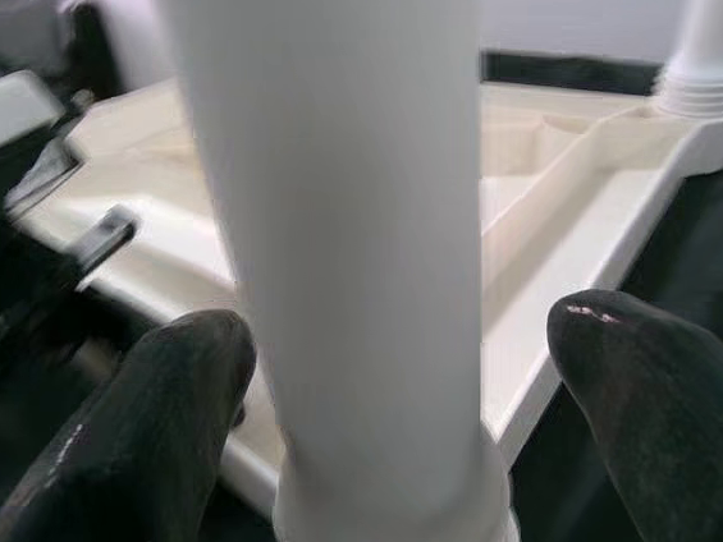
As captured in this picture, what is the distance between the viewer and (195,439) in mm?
69

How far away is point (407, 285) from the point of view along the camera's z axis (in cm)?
6.7

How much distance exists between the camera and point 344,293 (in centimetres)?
6.7

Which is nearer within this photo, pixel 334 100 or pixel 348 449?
pixel 334 100

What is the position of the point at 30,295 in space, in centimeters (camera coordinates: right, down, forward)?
(-9.6, 0.7, 14.8)

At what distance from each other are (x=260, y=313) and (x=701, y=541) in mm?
63

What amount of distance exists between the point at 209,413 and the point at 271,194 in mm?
35

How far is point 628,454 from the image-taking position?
0.239ft

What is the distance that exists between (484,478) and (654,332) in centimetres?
3.6

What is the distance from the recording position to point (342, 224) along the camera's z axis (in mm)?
63

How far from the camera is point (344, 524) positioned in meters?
0.084

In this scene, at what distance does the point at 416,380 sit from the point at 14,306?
0.417 feet

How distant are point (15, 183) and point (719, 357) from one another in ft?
0.466

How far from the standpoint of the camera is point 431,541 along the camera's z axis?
85 mm

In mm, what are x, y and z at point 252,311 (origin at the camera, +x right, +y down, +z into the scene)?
(-16, 6, 74)

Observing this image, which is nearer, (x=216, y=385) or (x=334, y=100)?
(x=334, y=100)

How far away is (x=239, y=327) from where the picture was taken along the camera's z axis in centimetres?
9.2

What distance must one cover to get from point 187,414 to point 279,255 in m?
0.025

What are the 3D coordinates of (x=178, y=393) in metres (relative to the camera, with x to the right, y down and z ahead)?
(-0.025, 0.017, 0.070)

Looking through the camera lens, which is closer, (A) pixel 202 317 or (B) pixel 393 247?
(B) pixel 393 247

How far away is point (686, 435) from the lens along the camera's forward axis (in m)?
0.064
